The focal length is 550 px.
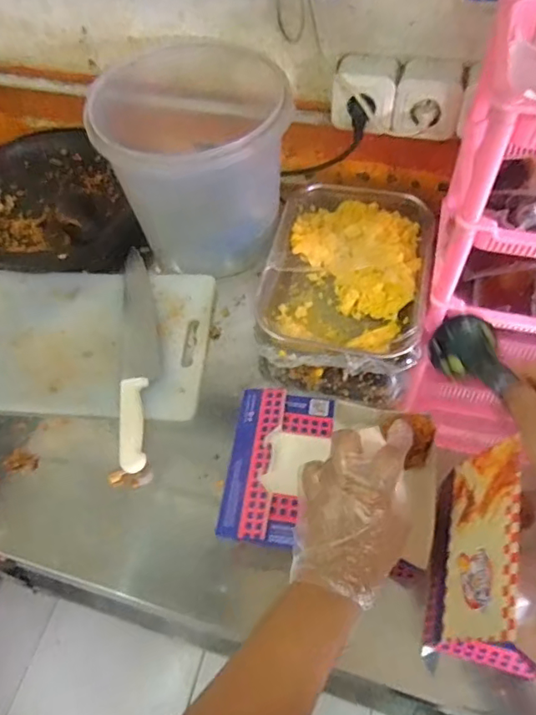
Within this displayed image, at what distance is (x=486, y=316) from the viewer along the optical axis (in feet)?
2.344

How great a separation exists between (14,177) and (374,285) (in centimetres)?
60.3

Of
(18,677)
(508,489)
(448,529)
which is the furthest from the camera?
(18,677)

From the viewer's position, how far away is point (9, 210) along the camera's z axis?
2.787ft

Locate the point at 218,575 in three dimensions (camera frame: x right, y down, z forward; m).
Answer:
(-0.056, 0.247, 0.620)

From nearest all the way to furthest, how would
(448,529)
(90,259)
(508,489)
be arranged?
(508,489) < (448,529) < (90,259)

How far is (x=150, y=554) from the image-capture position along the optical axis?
0.638 metres

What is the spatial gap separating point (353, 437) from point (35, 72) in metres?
0.771

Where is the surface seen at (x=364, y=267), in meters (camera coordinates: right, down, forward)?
(0.136, -0.127, 0.774)

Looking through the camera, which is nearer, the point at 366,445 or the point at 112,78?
the point at 366,445

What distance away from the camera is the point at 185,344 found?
742 mm

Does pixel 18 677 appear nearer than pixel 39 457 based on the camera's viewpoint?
No

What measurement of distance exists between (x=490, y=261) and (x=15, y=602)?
122.0 centimetres

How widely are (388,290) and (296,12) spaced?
36.1cm

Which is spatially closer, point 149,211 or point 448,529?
point 448,529

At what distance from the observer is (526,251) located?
0.595m

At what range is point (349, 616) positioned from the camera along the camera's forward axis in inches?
16.87

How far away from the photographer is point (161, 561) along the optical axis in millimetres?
634

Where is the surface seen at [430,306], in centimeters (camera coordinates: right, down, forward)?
(20.7, -6.5, 69.6)

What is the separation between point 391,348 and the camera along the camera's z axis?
0.723 m

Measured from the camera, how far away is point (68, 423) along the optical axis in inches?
27.29

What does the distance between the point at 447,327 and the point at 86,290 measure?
0.541 metres

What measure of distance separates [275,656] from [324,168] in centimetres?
69.5
